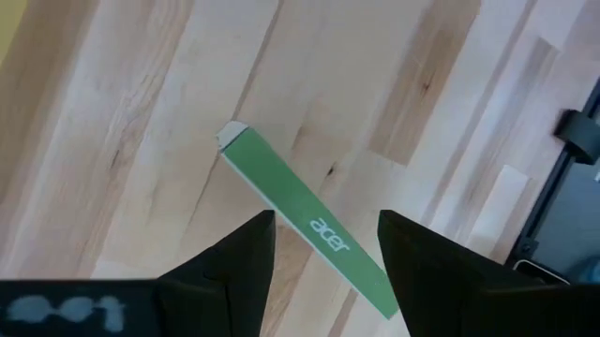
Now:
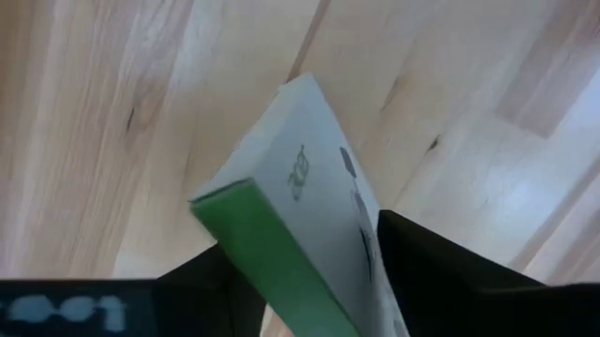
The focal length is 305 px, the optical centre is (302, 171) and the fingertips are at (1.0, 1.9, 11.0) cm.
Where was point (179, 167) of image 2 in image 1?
[149, 192]
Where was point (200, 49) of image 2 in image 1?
[167, 110]
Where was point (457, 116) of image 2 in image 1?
[344, 152]
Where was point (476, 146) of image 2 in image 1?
[361, 171]
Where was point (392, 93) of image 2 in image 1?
[297, 139]
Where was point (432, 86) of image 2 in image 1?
[325, 133]
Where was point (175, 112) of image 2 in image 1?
[149, 152]
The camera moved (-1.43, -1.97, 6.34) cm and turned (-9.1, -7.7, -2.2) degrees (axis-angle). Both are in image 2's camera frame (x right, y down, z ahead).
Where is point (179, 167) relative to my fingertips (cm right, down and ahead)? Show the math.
In image 1: (149, 192)
Lens distortion: small
Without the rotation = (149, 192) rotated by (9.1, 7.7, 2.2) degrees = (197, 139)
Shift in y = 139 - 167 = -28 px
Pixels from centre = 139 - 171 = -32 px
Depth = (focal length · move down - pixels from centre · move ahead) / shift = (305 · (-1.97) - (-32) · 6.34) / (-28) = (-600.85 - (-202.88)) / (-28) = -397.97 / (-28) = 14.2 cm
Right of the camera = (x - centre x) · depth / focal length = (179 - 302) · 14.2 / 305 = -5.7 cm
Down from the camera = (y - centre y) · depth / focal length = (167 - 171) · 14.2 / 305 = -0.2 cm
From the fingertips = (right, down, depth) - fingertips = (-5.7, -0.2, 14.2) - (1.0, 1.9, 11.0) = (-6.7, -2.1, 3.2) cm
Would the fingertips close on that exact spot? no
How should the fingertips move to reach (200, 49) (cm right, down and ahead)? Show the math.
In image 1: (167, 110)
Lens distortion: small
Without the rotation = (167, 110) rotated by (9.1, 7.7, 2.2) degrees = (212, 57)
Shift in x = 212 - 200 = 12 px
Pixels from centre = 212 - 302 = -90 px
Depth = (focal length · move right - pixels from centre · move ahead) / shift = (305 · (-1.43) - (-90) · 6.34) / 12 = (-436.15 - (-570.6)) / 12 = 134.45 / 12 = 11.2 cm
Right of the camera = (x - centre x) · depth / focal length = (200 - 302) · 11.2 / 305 = -3.7 cm
Down from the camera = (y - centre y) · depth / focal length = (49 - 171) · 11.2 / 305 = -4.5 cm
From the fingertips = (right, down, depth) - fingertips = (-3.7, -4.5, 11.2) - (1.0, 1.9, 11.0) = (-4.7, -6.4, 0.2) cm
Would the fingertips close on that exact spot? no
